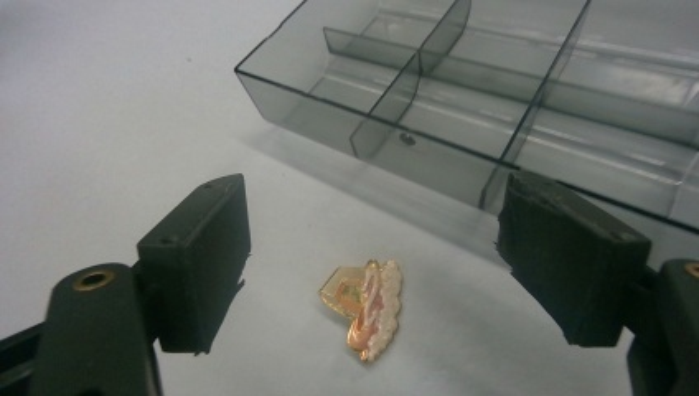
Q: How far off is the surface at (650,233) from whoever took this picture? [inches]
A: 3.8 in.
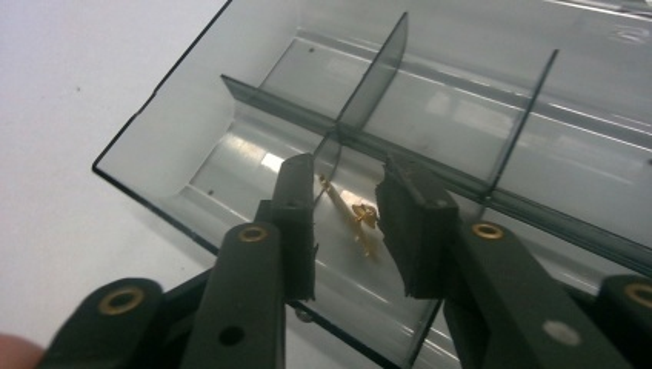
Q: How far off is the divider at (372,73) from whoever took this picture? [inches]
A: 5.3 in.
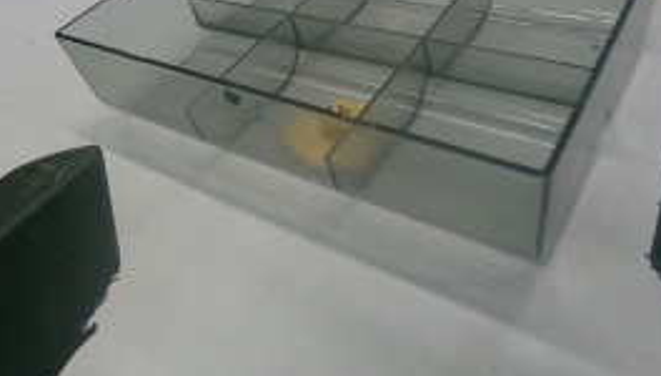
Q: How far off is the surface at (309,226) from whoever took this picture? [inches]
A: 6.9 in.
